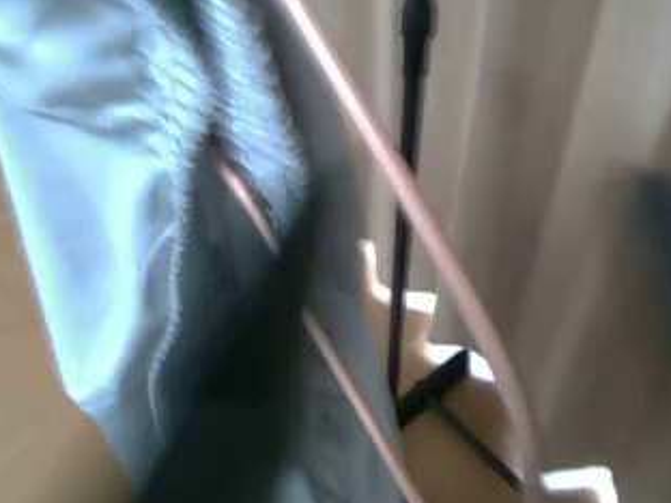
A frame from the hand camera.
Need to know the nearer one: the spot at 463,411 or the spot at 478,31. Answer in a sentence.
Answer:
The spot at 478,31 is in front.
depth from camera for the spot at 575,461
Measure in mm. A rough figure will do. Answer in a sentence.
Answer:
Its depth is about 1164 mm.
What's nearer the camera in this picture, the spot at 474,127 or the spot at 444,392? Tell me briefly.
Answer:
the spot at 474,127
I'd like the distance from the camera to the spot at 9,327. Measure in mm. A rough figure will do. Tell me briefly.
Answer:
Depth: 1714 mm.
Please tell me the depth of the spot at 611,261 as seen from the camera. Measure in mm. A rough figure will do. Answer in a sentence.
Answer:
I'd say 832 mm.
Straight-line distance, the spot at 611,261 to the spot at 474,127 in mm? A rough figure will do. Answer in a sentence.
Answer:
They're about 254 mm apart.
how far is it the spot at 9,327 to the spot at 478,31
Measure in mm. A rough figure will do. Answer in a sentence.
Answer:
The distance is about 1334 mm.
